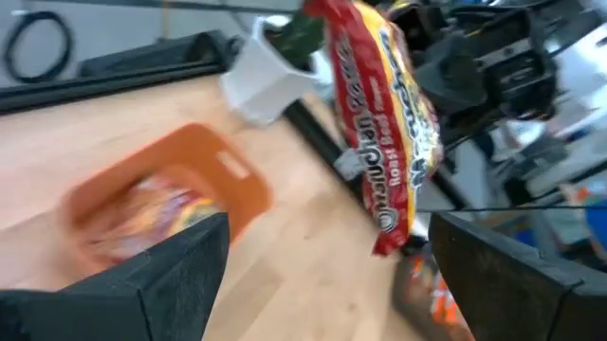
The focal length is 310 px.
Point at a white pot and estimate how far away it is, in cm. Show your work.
Position in the image: (264, 84)
Edges: (243, 45), (291, 103)
Size in the image = √((291 − 243)² + (103 − 45)²) = 75 px
Physical size ≈ 12.4 cm
Depth = focal length × physical size ÷ size in the image = 310 × 12.4 ÷ 75 = 51.3 cm
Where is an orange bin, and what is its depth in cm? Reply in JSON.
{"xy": [193, 154], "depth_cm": 39.3}
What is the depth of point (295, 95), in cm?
53.8
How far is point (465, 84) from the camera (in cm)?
24.1
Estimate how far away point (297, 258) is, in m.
0.473
